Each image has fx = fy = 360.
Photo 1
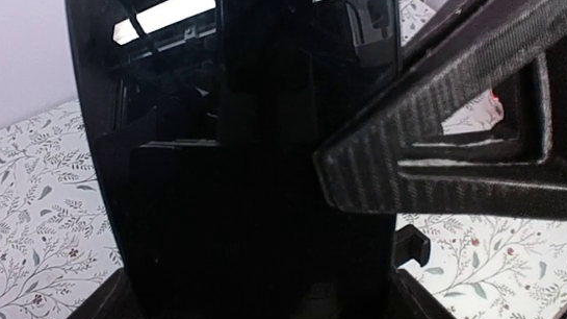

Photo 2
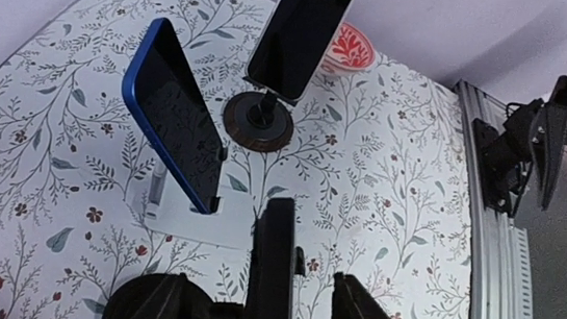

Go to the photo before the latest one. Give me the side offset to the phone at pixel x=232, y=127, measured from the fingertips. Left 0.6 cm
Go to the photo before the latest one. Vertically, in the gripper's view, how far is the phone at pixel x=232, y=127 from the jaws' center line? Up 5.3 cm
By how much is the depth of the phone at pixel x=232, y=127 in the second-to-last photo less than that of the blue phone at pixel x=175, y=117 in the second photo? 14.5 cm
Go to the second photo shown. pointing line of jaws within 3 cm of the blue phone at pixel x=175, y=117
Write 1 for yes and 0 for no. 0
